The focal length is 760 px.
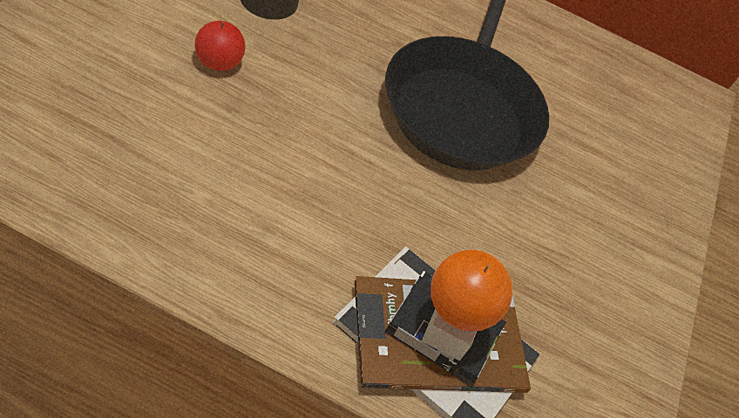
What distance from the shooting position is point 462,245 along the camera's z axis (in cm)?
96.4

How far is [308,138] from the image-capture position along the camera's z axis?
1.006 m

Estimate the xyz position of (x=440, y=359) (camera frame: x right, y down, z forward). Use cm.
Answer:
(7.6, 16.1, 81.8)

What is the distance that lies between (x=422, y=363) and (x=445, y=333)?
5.9 cm

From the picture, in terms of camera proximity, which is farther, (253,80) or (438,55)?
(438,55)

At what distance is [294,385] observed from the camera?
2.675ft

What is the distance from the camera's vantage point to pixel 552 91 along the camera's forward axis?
3.875ft

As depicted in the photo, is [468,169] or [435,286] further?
[468,169]

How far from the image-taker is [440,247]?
3.129 feet

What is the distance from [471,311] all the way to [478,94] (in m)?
0.479

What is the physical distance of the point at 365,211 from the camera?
37.76 inches

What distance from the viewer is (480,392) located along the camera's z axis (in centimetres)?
83.4

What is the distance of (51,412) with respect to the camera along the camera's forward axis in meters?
1.402

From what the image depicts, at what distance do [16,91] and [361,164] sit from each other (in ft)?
1.429

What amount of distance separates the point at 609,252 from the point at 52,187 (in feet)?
2.298

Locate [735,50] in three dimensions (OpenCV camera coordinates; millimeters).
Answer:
(636, -277, 1330)

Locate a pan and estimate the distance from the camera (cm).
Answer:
[466, 99], 111.7 cm
